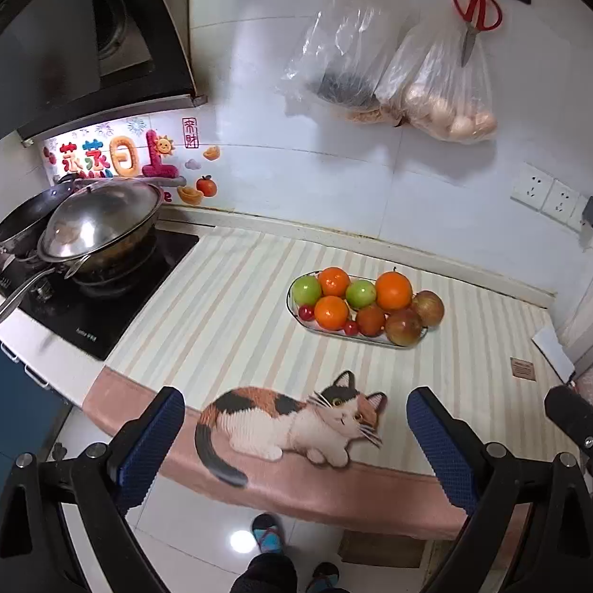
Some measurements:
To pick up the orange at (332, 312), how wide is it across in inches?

approximately 2.4 in

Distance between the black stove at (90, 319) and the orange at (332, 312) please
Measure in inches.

approximately 20.2 in

